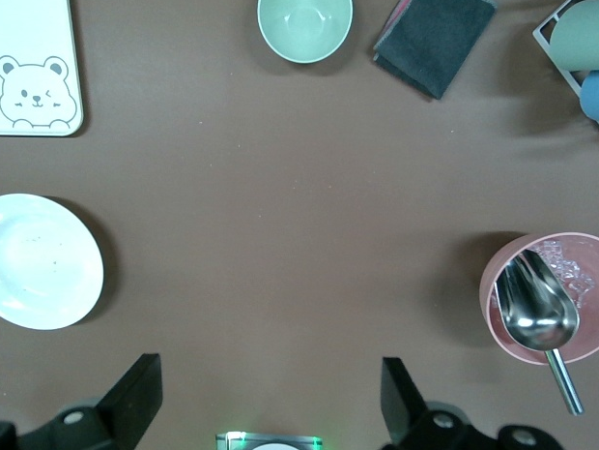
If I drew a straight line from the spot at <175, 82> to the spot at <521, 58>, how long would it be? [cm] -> Roughly 49cm in a straight line.
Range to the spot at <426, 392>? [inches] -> 26in or so.
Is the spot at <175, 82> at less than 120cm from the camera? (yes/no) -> yes
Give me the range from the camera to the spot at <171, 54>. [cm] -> The spot at <171, 54> sits about 54cm away.
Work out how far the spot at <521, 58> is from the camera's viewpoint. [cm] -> It's 53cm away.
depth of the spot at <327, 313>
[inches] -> It's 25in away.
